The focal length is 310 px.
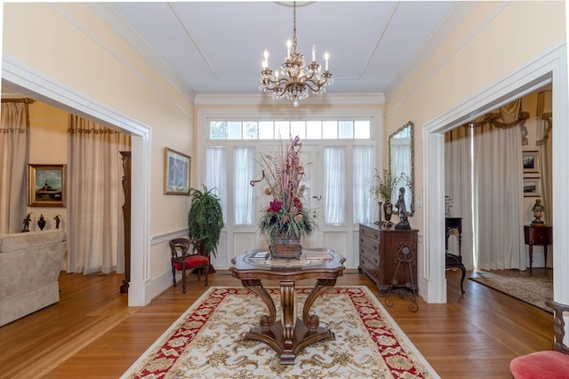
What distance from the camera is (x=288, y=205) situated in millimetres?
2811

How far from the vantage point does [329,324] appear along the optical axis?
3.39m

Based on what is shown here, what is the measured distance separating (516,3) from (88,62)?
3837 mm

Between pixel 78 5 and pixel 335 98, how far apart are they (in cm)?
430

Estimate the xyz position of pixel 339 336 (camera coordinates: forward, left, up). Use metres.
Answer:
(3.09, -0.55, -1.48)

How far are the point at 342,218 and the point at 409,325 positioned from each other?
287 cm

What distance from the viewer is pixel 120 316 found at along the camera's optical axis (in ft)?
12.0

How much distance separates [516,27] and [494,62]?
1.08 feet

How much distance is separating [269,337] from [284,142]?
3902 millimetres

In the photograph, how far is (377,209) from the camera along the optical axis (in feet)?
19.8

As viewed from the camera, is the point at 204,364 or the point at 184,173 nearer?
the point at 204,364

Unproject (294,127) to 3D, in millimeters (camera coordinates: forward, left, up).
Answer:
(6125, -203, 1234)

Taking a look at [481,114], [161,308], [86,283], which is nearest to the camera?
[481,114]

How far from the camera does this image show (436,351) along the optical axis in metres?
2.80

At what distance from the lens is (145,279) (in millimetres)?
4117

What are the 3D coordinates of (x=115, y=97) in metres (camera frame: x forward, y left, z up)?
(3.49, 1.91, 1.05)

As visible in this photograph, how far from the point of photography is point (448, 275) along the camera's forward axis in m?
5.58

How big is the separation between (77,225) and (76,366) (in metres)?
3.97

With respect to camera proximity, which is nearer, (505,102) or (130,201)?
(505,102)

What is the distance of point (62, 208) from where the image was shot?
19.5ft

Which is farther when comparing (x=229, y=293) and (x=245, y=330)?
(x=229, y=293)

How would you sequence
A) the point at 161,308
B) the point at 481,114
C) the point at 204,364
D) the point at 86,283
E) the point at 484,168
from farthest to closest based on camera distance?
the point at 484,168
the point at 86,283
the point at 161,308
the point at 481,114
the point at 204,364

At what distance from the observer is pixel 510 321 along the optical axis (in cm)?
346
